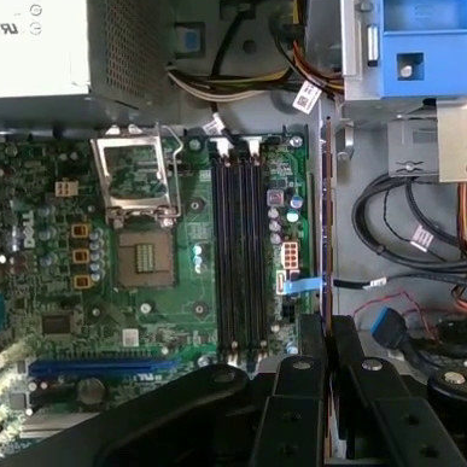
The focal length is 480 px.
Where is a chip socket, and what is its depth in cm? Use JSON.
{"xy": [144, 252], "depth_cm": 34.3}
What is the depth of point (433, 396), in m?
0.101
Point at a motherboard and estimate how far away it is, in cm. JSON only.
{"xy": [104, 310], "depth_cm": 34.6}
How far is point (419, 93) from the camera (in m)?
0.187
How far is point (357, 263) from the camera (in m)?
0.357
